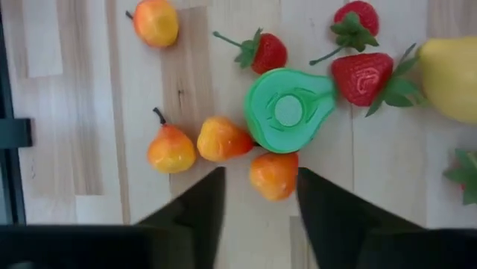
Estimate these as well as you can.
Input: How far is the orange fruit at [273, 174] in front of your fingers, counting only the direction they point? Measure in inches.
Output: 1.4
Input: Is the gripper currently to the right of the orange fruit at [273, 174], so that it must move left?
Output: no
